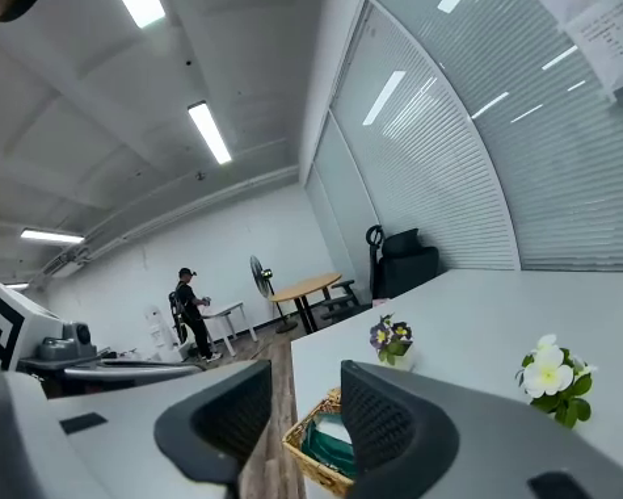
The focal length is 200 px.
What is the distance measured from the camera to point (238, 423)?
0.059m

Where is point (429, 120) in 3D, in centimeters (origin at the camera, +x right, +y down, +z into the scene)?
(60.4, -67.1, 85.1)

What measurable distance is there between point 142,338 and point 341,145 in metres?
5.078

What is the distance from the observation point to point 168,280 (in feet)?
11.502

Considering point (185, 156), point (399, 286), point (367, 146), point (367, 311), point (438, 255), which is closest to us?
point (367, 311)

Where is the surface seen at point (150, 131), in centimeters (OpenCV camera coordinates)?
(-237.0, -180.4, 224.5)

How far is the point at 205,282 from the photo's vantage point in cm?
359.1

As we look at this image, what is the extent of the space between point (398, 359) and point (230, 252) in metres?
3.778

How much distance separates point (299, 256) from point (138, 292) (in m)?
3.597

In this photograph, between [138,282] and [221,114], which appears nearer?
[221,114]

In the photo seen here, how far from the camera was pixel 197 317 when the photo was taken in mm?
2833

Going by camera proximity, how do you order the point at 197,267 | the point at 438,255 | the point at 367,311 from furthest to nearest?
the point at 197,267 > the point at 438,255 > the point at 367,311

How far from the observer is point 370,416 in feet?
0.213

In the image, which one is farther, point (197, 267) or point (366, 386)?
point (197, 267)

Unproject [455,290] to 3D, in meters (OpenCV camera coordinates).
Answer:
(0.633, 0.171, 0.751)

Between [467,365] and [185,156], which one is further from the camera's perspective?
[185,156]

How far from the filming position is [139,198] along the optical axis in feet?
10.423

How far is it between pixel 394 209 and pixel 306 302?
174.3cm

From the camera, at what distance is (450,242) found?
1005 mm

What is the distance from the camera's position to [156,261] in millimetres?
3525

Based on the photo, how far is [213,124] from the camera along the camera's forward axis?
6.400 ft

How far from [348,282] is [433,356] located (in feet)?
5.001

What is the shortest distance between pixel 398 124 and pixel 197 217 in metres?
3.916
